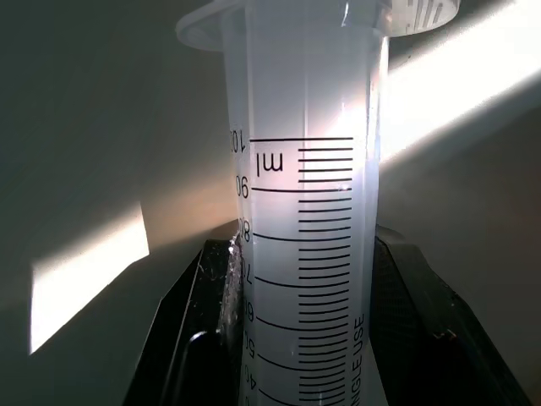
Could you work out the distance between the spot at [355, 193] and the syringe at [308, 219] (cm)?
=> 1.1 cm
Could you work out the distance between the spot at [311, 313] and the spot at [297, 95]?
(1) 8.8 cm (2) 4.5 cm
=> 2
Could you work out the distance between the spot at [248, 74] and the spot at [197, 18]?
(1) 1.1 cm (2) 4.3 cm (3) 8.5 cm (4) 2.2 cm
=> 4
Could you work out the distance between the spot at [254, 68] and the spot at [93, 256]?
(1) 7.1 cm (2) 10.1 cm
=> 1
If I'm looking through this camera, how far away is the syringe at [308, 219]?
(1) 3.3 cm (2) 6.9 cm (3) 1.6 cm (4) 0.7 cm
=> 2
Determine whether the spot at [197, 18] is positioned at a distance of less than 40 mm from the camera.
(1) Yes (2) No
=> 2
